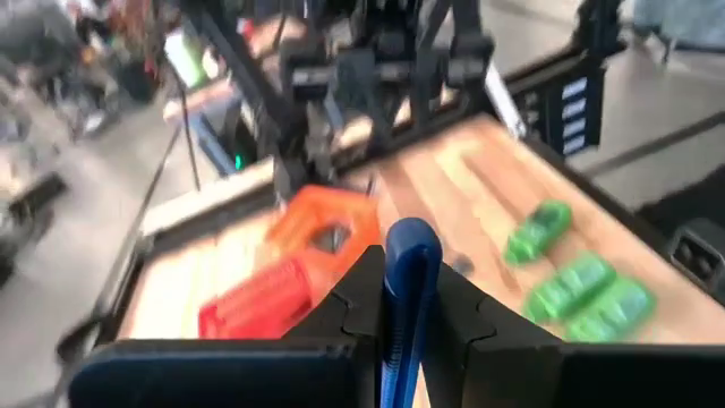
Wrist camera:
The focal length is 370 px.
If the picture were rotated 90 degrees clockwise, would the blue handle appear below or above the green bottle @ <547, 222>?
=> above
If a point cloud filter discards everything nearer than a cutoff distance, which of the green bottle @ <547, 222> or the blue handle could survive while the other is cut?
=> the green bottle
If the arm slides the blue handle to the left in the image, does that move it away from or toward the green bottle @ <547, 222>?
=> away from
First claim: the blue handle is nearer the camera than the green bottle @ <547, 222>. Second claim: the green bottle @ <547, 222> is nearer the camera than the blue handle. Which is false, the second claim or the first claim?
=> the second claim
